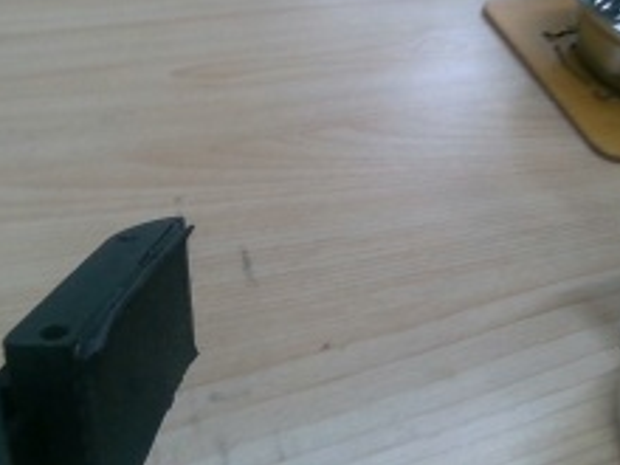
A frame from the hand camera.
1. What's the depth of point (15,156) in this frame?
The depth is 25.3 cm.
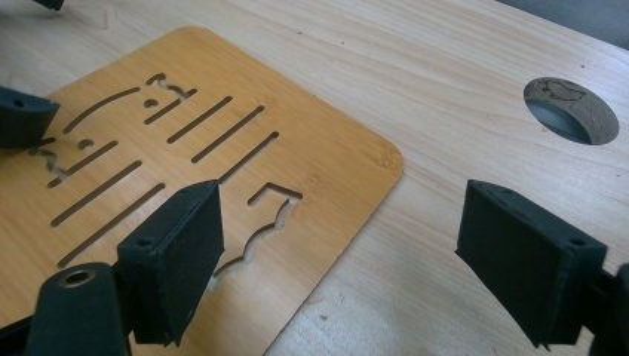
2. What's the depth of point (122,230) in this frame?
The depth is 11.2 cm.
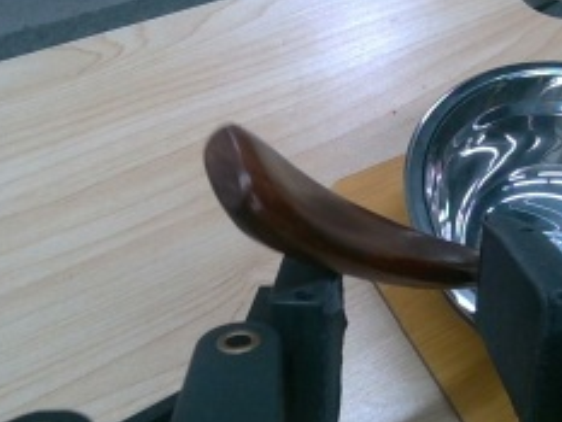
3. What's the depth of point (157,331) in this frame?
The depth is 19.8 cm.
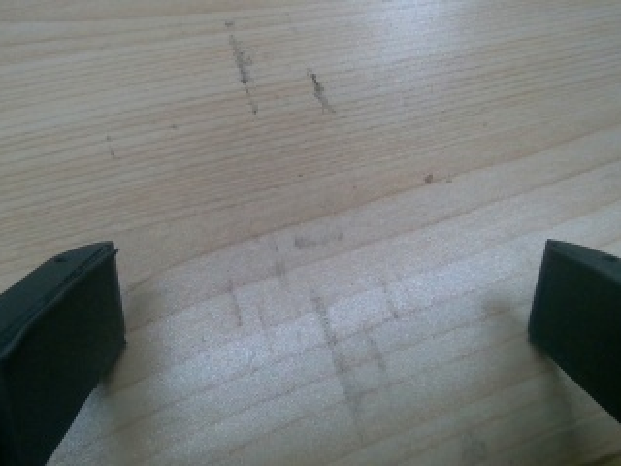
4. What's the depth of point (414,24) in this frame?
The depth is 14.6 cm.
